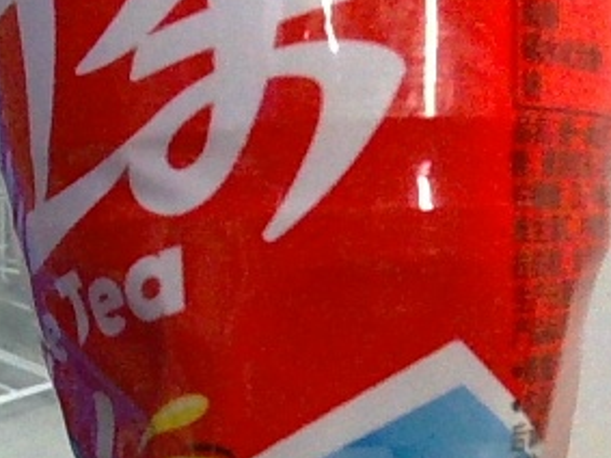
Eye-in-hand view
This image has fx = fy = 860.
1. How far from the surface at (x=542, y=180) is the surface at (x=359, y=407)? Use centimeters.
2.2 cm
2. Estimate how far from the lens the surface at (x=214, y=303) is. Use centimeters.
6.3 cm
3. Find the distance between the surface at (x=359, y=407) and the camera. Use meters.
0.062 m
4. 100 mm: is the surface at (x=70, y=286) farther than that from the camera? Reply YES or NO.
NO
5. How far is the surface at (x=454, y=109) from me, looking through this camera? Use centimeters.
6.4 cm
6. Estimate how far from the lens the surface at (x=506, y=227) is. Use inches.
2.5 in
